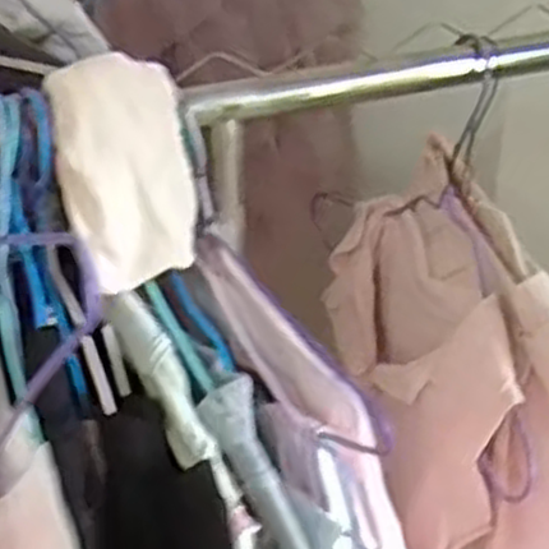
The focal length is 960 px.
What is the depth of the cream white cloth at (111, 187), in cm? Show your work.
Edges: (96, 54), (139, 287)
True size ~ 14.3 cm
Size in pixels = sqrt((139 - 96)**2 + (287 - 54)**2) = 237 px
Distance = focal length * true size / size in pixels = 960 * 14.3 / 237 = 57.9 cm
